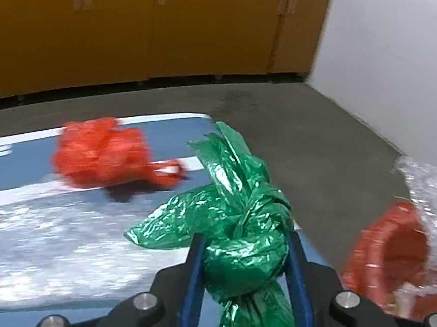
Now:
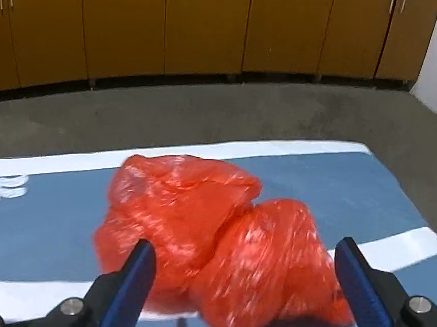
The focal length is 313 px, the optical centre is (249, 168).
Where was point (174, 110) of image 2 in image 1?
[94, 117]
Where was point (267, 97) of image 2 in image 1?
[173, 99]
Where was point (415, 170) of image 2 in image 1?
[307, 147]
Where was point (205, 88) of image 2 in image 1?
[119, 95]
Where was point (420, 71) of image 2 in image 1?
[313, 63]
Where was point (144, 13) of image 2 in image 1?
[64, 32]
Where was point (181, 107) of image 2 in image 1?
[100, 114]
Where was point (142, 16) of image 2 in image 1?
[63, 36]
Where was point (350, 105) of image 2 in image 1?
[248, 99]
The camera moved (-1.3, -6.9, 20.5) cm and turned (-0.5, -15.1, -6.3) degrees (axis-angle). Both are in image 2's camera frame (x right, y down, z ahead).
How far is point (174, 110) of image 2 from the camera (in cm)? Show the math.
In image 1: (94, 117)
Lens distortion: too large to triangulate
Depth ≈ 124.5 cm
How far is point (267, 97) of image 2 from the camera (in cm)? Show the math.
In image 1: (173, 99)
Lens distortion: small
Corrected for the turn = (173, 99) rotated by (0.5, 15.1, 6.3) degrees = (265, 95)
Disparity in x = 265 - 267 = -2 px, too small to triangulate
Depth ≈ 143.0 cm
